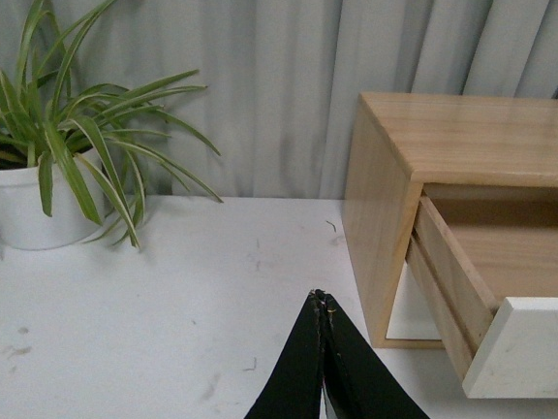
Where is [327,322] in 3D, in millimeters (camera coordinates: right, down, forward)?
(11, 24, 84)

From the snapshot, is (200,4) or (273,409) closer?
(273,409)

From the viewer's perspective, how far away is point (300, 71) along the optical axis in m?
0.56

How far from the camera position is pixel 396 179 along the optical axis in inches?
13.60

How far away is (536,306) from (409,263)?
15.5 cm

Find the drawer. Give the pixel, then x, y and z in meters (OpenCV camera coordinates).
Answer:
[531, 347], at (0.136, 0.074, 0.206)

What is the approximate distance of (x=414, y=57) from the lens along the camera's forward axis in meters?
0.55

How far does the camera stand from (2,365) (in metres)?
0.38

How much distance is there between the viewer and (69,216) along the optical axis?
518mm

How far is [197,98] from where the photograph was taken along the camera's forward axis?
0.59 meters

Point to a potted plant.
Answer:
(38, 186)

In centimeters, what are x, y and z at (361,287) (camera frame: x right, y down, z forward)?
(10.0, 9.4, 46.6)

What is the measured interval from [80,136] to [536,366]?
53.4cm

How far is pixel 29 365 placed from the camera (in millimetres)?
376

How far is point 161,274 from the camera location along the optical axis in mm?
501

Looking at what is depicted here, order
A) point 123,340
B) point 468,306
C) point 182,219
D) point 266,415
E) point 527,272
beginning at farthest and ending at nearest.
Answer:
1. point 182,219
2. point 123,340
3. point 527,272
4. point 468,306
5. point 266,415

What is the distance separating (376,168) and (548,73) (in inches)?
13.67

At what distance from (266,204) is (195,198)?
12.8cm

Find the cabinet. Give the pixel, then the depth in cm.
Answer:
[386,196], 37.6 cm

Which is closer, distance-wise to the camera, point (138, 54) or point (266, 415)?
point (266, 415)
